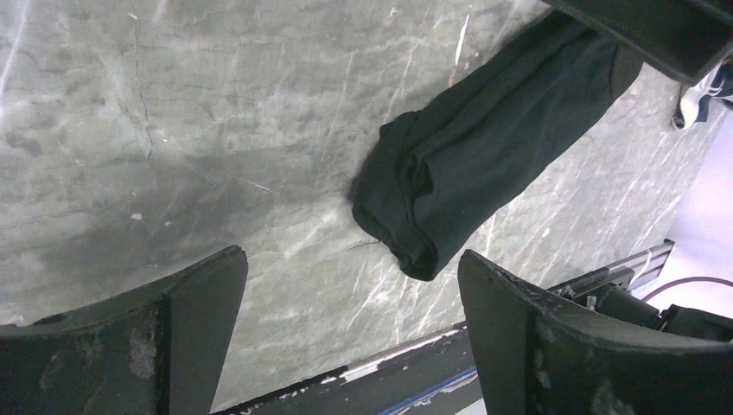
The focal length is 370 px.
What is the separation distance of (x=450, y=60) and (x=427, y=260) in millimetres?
115

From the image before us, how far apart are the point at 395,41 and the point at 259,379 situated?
0.627 feet

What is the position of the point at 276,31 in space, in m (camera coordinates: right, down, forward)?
(-0.034, -0.068, 0.141)

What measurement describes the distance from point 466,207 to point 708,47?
0.126 meters

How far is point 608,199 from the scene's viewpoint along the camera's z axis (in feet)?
1.307

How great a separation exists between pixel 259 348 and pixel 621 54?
11.74 inches

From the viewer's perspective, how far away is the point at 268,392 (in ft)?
0.707

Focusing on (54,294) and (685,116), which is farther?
(685,116)

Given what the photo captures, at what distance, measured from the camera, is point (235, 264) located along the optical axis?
5.35 inches

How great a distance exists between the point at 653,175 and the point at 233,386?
518mm

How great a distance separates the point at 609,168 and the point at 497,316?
34.6 cm

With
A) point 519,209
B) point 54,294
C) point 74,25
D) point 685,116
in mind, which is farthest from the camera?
point 685,116

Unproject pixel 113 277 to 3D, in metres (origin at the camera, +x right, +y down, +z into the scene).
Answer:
(-0.097, 0.026, 0.142)

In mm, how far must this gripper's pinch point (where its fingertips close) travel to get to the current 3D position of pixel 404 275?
105

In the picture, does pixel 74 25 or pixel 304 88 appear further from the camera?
pixel 304 88

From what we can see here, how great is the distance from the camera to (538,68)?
21.7 centimetres

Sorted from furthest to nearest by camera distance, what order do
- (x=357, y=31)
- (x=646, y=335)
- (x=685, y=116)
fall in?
(x=685, y=116)
(x=357, y=31)
(x=646, y=335)

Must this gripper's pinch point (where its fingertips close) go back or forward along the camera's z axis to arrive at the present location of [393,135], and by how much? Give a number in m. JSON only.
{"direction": "forward", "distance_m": 0.031}

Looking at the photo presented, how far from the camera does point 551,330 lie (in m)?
0.074

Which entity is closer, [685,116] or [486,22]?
[486,22]

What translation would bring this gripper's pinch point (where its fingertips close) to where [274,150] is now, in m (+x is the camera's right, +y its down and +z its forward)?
(-0.033, -0.043, 0.010)

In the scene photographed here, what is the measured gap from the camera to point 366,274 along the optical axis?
22.4cm

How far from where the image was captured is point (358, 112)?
0.176 metres

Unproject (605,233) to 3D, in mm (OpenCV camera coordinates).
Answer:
(282, 27, 435)

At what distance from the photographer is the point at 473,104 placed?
203 millimetres

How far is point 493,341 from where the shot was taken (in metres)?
0.107

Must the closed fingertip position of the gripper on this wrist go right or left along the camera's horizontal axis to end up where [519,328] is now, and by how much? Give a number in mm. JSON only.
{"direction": "right", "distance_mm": 43}
